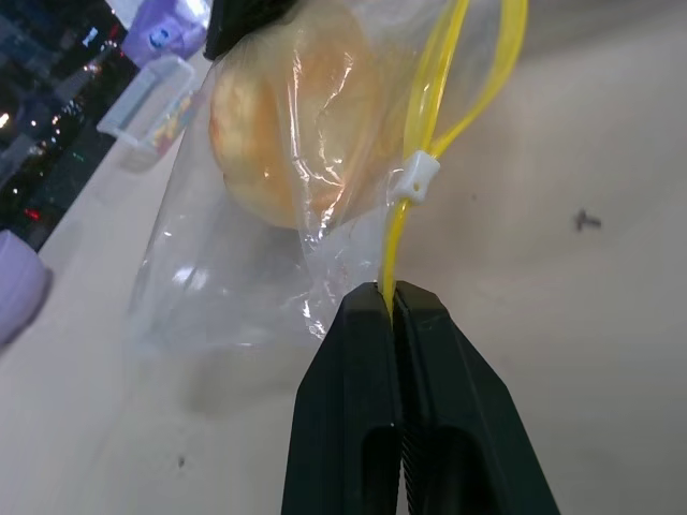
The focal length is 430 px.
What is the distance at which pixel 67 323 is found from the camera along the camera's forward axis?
0.349 metres

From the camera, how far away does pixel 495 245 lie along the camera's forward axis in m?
0.150

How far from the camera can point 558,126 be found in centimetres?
16.0

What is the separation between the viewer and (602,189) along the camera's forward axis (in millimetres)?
138

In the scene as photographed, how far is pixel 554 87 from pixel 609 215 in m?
0.067

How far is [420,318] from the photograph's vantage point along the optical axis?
77mm

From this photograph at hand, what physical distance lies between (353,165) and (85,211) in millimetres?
469

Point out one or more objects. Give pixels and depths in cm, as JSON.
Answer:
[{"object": "orange snack", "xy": [287, 118], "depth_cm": 13.1}]

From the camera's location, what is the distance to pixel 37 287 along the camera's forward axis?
0.400m

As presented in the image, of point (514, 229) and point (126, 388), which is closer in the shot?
point (514, 229)

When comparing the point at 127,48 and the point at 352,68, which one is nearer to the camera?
the point at 352,68

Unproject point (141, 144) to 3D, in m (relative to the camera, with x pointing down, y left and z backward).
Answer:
(-0.124, 0.212, -0.445)

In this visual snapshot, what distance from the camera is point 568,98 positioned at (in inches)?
6.43

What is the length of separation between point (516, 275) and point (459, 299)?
2.0cm

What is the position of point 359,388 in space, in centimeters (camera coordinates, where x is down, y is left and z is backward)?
(1.9, -0.2, -6.3)

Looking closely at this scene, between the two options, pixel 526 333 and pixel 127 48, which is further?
pixel 127 48

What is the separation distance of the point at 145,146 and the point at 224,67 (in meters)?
0.340

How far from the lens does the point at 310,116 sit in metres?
0.131
